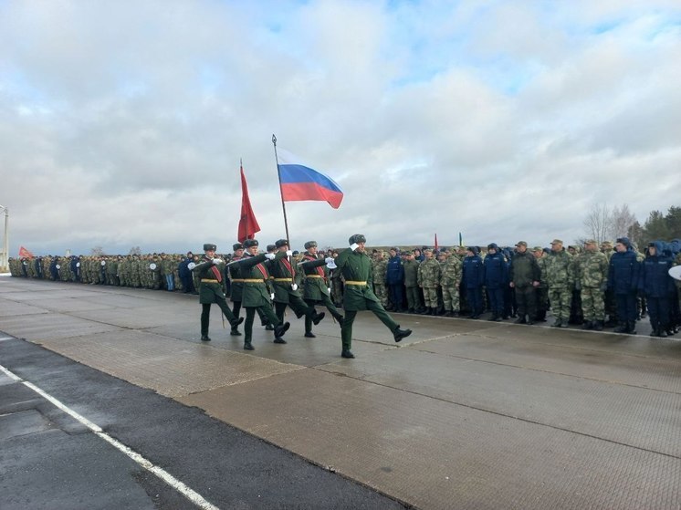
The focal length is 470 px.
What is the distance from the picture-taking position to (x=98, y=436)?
420cm

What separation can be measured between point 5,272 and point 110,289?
2784 cm

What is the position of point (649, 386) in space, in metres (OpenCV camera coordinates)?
(3.63, 1.54, 5.57)

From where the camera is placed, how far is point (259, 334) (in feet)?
31.8

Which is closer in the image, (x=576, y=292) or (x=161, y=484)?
(x=161, y=484)

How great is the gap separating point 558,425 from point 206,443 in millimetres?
3136

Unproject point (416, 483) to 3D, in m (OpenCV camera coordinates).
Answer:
(0.53, 1.58, 3.28)

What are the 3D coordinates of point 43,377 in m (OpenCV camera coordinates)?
(-3.95, 1.63, 6.31)

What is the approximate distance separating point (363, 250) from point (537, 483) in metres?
4.82

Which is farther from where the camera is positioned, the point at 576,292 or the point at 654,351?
the point at 576,292

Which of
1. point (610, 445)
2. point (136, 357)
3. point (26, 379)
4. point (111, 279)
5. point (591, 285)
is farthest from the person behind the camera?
point (111, 279)

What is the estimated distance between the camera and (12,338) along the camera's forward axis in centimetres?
930

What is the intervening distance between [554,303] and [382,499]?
26.8 ft

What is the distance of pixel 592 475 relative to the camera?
132 inches

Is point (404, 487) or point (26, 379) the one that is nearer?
point (404, 487)

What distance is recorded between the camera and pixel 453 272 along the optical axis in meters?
11.7

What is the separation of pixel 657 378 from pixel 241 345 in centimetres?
625

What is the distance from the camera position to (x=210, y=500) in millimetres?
3082

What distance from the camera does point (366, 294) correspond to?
286 inches

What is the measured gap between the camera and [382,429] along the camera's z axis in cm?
429

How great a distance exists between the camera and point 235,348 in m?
8.09

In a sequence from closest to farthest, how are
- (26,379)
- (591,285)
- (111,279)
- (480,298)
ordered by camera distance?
(26,379) → (591,285) → (480,298) → (111,279)

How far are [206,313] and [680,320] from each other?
354 inches
